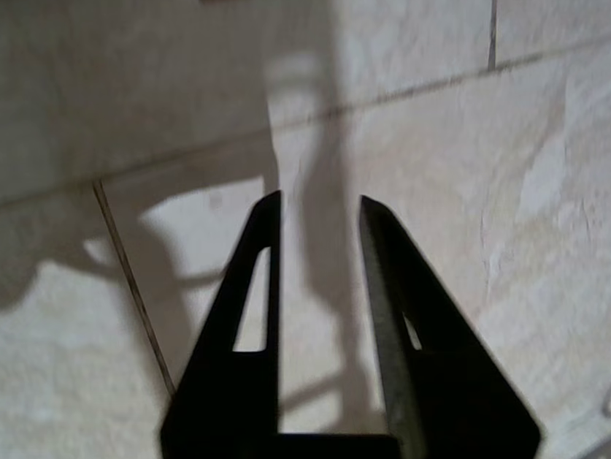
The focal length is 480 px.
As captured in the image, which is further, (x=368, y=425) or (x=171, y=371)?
(x=368, y=425)

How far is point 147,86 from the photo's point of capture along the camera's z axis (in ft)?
0.58

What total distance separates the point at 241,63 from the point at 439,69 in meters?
0.10

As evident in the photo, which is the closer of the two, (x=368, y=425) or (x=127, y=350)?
(x=127, y=350)

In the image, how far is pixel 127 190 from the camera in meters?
0.19

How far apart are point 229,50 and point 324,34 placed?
4.2cm

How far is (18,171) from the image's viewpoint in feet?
0.55

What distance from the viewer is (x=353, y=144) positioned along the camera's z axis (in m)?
0.23

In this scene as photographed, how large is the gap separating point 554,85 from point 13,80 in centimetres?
26.5

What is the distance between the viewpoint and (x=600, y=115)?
296mm

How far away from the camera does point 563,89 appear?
27.5cm

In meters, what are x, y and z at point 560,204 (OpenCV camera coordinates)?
(0.161, -0.016, 0.310)

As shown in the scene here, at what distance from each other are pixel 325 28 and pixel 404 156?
76 mm

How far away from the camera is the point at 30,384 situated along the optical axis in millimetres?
198

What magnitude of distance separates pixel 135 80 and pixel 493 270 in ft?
0.78

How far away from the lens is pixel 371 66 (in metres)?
0.22

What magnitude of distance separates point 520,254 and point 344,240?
13.5cm

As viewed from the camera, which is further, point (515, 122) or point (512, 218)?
point (512, 218)

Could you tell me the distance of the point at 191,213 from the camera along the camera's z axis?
20.4cm

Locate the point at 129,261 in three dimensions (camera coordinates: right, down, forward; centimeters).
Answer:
(-7.6, 1.4, 19.9)

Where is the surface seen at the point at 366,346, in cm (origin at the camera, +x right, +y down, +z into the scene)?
(3.5, 6.9, 28.0)

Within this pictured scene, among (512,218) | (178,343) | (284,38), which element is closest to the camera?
(284,38)

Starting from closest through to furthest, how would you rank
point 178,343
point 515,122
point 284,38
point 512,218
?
point 284,38 < point 178,343 < point 515,122 < point 512,218
